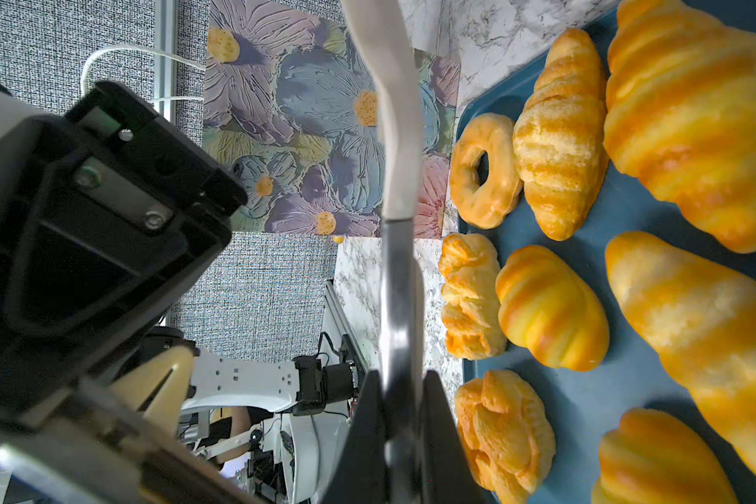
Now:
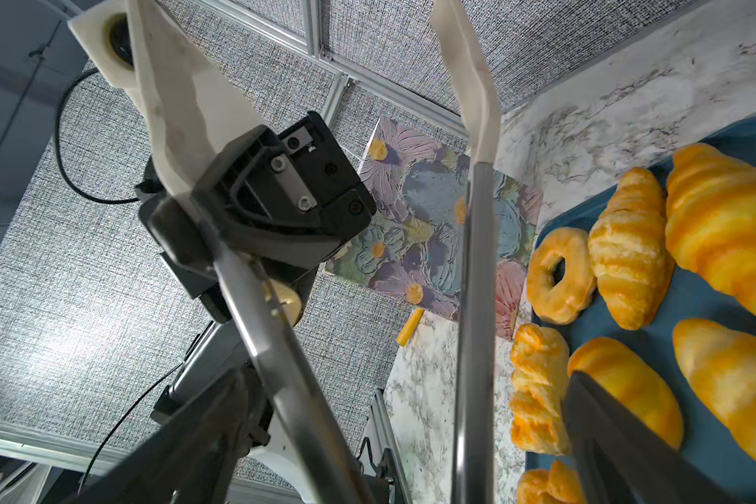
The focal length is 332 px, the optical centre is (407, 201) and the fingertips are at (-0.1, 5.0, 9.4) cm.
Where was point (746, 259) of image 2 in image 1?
[704, 172]
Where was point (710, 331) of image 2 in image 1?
[650, 253]
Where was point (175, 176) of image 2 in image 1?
out of view
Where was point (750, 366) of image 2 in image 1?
[692, 301]
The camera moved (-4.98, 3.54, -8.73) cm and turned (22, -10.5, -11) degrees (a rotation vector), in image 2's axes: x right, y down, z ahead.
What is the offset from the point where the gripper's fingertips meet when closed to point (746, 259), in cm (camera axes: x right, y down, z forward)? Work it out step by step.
Match in image 1: (704, 172)
Lens distortion: small
With the camera's turn undone = (704, 172) rotated by (-22, 10.5, 11) degrees = (859, 397)
Parallax in y = 397 − 259 = 138 px
Pixels from centre = 397 − 201 = 196 px
Depth = (focal length × move down − pixels from centre × move ahead) / parallax = (332 × 3.54 − 196 × (-8.73)) / 138 = (1175.28 − (-1711.08)) / 138 = 2886.36 / 138 = 20.9 cm
Right of the camera ≈ 21.5 cm
Down from the camera ≈ 3.5 cm
From the fingertips = (right, down, depth) − fingertips = (21.5, 3.5, 20.9) − (-0.1, 5.0, 9.4) = (21.6, -1.5, 11.5) cm
Between the fingers? no
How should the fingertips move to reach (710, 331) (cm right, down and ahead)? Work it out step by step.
Match in image 1: (650, 253)
Lens distortion: small
With the camera's turn undone = (650, 253) rotated by (-22, 10.5, 11) degrees = (792, 505)
Parallax in y = 505 − 331 = 174 px
Pixels from centre = 505 − 201 = 304 px
Depth = (focal length × move down − pixels from centre × move ahead) / parallax = (332 × 3.54 − 304 × (-8.73)) / 174 = (1175.28 − (-2653.92)) / 174 = 3829.2 / 174 = 22.0 cm
Right of the camera ≈ 20.2 cm
Down from the camera ≈ 8.1 cm
From the fingertips = (right, down, depth) − fingertips = (20.2, 8.1, 22.0) − (-0.1, 5.0, 9.4) = (20.3, 3.1, 12.6) cm
Between the fingers? no
